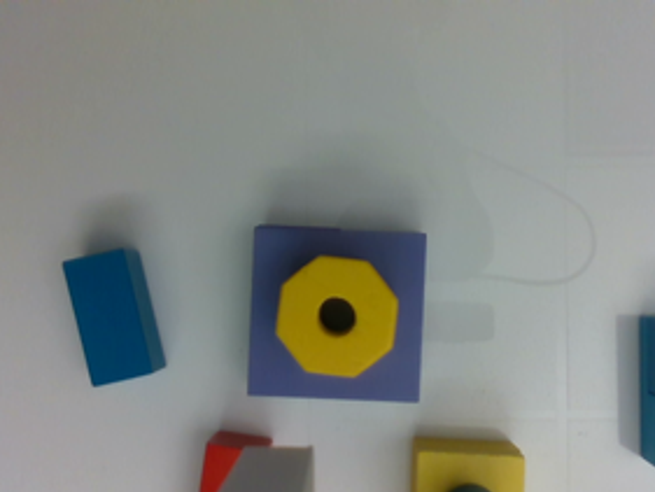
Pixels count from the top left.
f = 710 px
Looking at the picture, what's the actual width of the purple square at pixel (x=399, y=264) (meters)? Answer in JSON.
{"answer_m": 0.079}
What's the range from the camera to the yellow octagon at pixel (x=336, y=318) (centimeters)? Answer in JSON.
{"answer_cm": 32.1}
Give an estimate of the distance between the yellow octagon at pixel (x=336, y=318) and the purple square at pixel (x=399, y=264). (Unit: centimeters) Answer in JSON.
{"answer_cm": 3.9}
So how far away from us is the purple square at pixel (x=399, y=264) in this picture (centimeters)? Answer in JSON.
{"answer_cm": 33.1}
